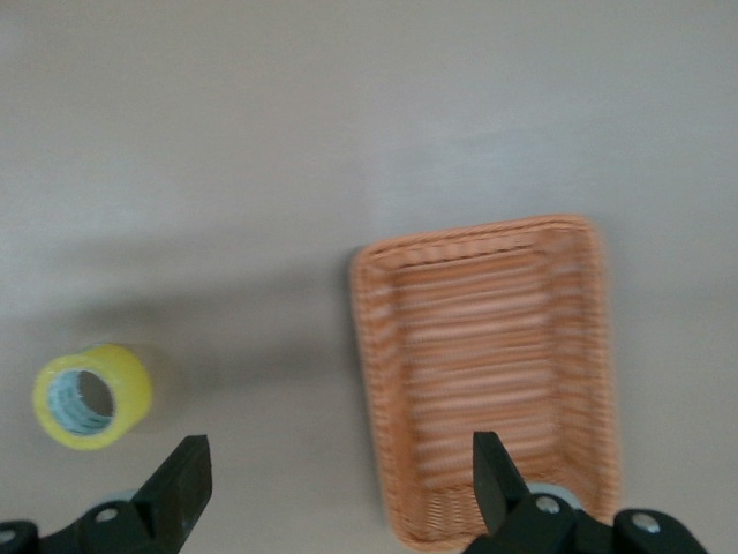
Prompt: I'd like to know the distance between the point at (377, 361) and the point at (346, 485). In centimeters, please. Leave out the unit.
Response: 18.0

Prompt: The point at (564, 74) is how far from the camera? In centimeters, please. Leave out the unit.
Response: 47.0

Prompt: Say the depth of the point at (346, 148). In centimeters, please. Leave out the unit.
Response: 48.6

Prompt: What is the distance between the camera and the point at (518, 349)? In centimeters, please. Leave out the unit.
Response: 50.4

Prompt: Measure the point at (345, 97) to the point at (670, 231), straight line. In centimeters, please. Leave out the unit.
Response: 38.5

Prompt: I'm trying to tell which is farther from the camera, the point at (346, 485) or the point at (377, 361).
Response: point at (346, 485)

